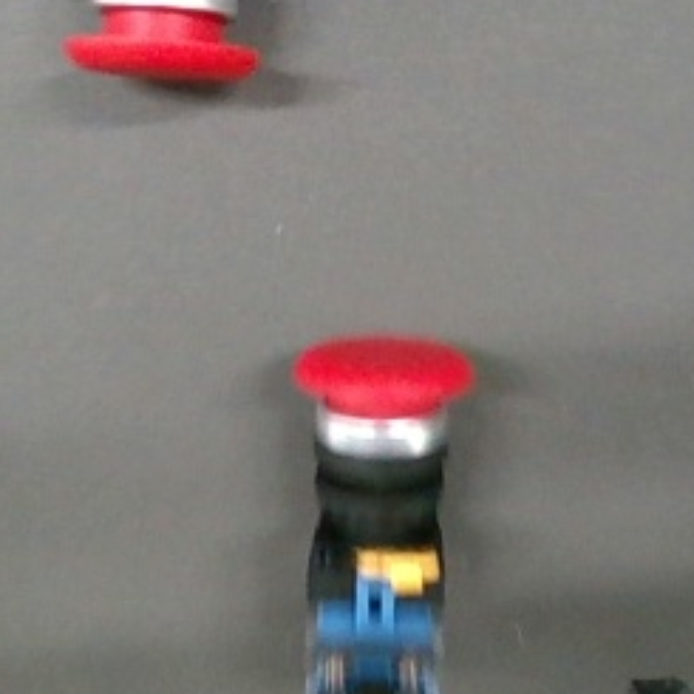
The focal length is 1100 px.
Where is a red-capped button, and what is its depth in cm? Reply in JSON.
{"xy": [363, 378], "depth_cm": 22.6}
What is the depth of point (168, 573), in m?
0.268
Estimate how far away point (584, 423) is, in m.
0.258
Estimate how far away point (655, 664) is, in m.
0.271
